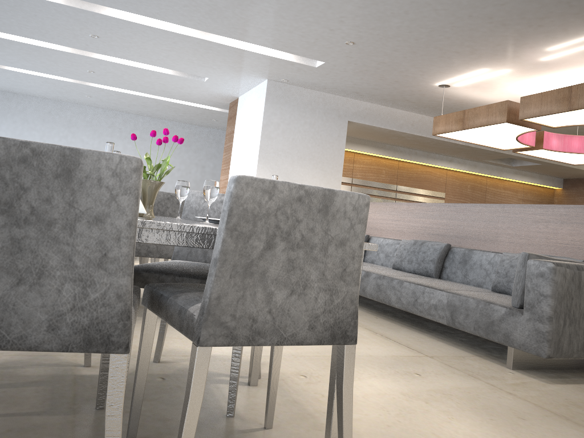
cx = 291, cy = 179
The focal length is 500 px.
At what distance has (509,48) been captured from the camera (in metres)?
4.69

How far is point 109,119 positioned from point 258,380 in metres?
9.06

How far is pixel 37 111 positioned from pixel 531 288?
373 inches

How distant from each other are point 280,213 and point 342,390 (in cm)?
48

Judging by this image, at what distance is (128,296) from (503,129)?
5150mm

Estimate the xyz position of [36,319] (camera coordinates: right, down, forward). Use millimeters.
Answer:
(-466, 256, 920)

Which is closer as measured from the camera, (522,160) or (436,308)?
(436,308)

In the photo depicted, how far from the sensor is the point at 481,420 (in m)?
1.94

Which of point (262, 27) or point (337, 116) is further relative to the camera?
point (337, 116)

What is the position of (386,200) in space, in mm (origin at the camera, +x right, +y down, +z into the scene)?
(1654, 368, 8783)

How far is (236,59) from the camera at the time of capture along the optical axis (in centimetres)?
592

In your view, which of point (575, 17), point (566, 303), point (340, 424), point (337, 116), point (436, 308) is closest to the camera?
point (340, 424)

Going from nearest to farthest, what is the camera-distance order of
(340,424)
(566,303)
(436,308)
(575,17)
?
1. (340,424)
2. (566,303)
3. (436,308)
4. (575,17)

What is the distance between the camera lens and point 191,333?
1.12 metres

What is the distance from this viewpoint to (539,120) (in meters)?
4.83

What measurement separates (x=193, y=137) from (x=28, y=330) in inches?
396

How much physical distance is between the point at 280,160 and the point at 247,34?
2.00m

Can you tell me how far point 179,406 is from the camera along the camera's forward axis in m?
1.73

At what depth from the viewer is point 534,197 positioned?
10174 millimetres

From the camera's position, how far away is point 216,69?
6467 millimetres

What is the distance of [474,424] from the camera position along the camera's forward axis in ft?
6.16

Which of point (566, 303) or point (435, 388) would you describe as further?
point (566, 303)

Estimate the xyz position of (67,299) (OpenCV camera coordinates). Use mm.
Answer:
(-417, 223, 937)
